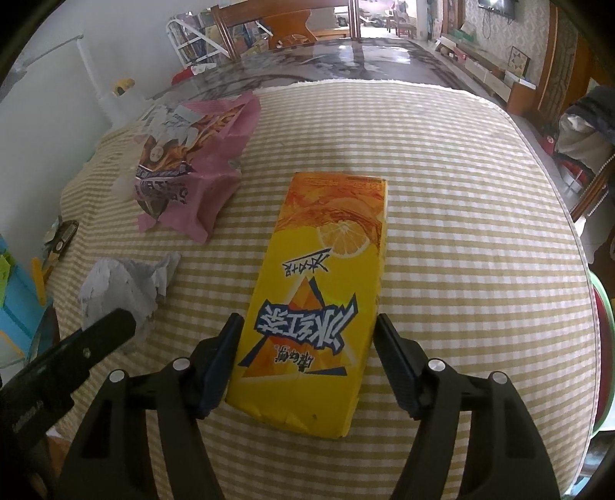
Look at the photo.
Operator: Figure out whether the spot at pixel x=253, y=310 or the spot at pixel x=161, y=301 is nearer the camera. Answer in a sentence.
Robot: It's the spot at pixel x=253, y=310.
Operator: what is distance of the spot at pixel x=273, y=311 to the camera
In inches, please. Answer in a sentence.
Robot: The camera is 4.1 inches from the spot at pixel x=273, y=311.
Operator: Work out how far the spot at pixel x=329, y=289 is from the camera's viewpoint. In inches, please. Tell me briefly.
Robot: Roughly 4.0 inches.
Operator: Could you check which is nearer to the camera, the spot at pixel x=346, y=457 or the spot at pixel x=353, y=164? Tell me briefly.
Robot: The spot at pixel x=346, y=457.
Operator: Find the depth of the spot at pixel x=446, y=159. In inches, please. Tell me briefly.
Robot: Approximately 6.7 inches.
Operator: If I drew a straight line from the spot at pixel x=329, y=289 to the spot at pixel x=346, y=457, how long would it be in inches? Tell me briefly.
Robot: Roughly 3.8 inches in a straight line.
